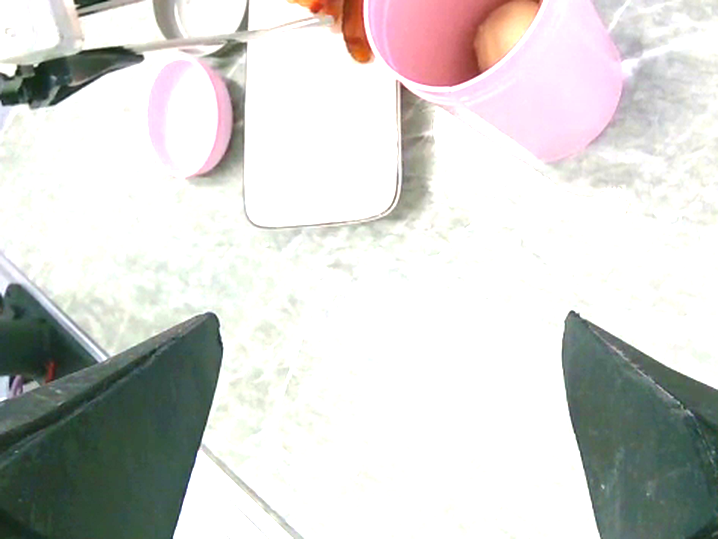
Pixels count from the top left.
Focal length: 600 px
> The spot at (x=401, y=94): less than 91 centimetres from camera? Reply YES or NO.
YES.
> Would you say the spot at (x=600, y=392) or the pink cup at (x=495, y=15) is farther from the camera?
The pink cup at (x=495, y=15).
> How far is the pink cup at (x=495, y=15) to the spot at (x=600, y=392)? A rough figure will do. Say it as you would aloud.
Thirty-four centimetres.
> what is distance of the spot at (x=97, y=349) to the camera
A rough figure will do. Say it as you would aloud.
Sixty-eight centimetres.
